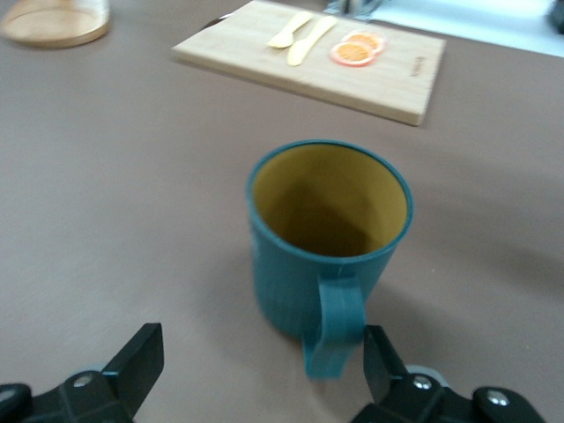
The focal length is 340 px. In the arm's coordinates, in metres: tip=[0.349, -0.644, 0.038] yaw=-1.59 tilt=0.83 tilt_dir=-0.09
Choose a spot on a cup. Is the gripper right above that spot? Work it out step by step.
Cup: at (328, 239)
Spot straight below the gripper: (262, 375)
Gap right in the image: about 0.041 m
Gap up in the image: about 0.079 m
Image right, in the arm's axes = (cos(yaw), sin(yaw)) = (cos(-1.59), sin(-1.59)) = (-0.019, -1.000)
Image up, in the arm's axes = (-sin(yaw), cos(yaw)) = (1.000, -0.019)
Move = gap right * image right + gap up * image up = 0.041 * (-0.019, -1.000) + 0.079 * (1.000, -0.019) = (0.078, -0.043) m
New position = tip + move = (0.349, -0.644) + (0.078, -0.043) = (0.427, -0.687) m
Length of the move = sqrt(0.078^2 + (-0.043)^2) = 0.089 m
Lined up (within 0.02 m)? 0.089 >= 0.02, so no
